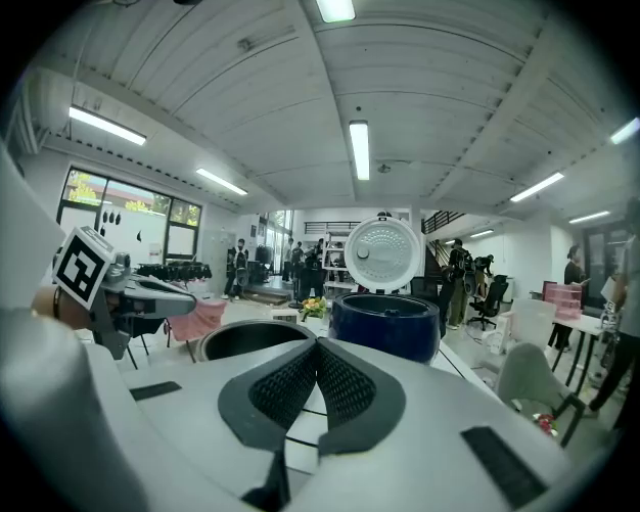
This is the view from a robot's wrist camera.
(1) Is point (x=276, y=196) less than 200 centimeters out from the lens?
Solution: nope
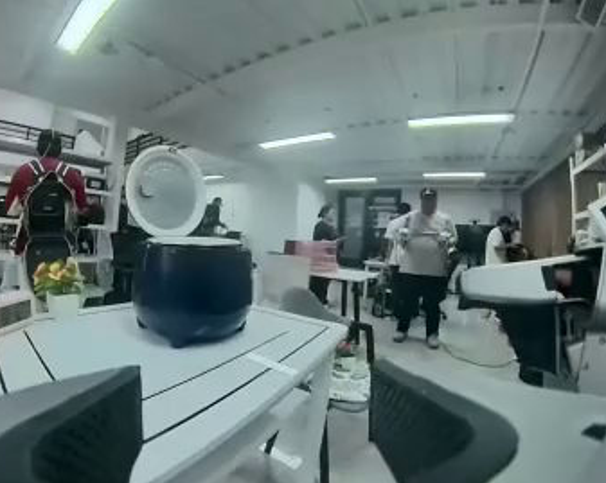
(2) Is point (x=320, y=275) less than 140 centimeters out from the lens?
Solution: nope
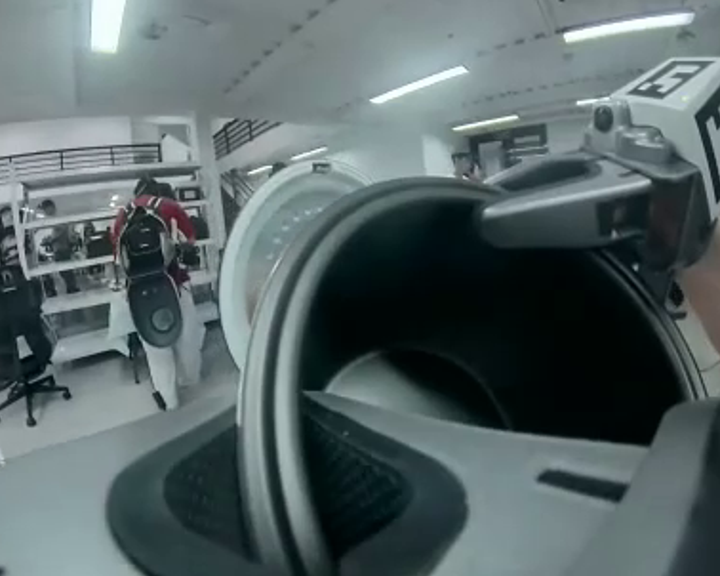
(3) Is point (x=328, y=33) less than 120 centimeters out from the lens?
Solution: nope
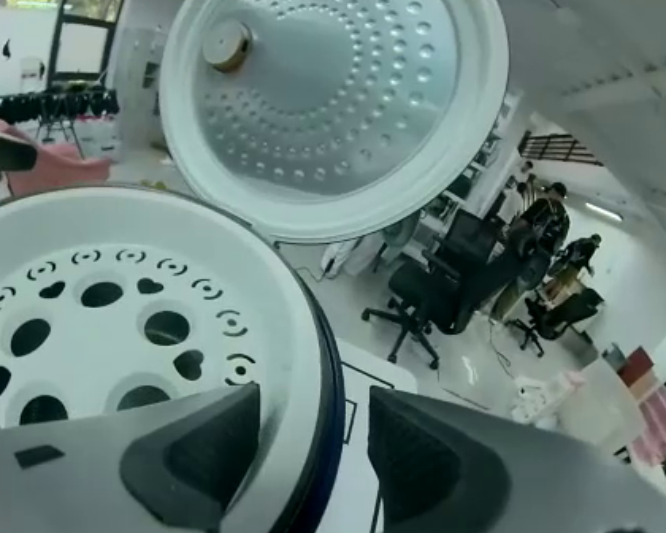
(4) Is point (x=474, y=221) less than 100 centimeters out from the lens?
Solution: nope
